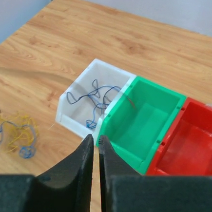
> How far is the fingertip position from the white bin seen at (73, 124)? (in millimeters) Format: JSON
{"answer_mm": 336}
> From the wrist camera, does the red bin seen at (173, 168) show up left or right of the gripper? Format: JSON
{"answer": "right"}
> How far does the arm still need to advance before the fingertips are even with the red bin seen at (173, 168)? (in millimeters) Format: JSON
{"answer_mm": 114}
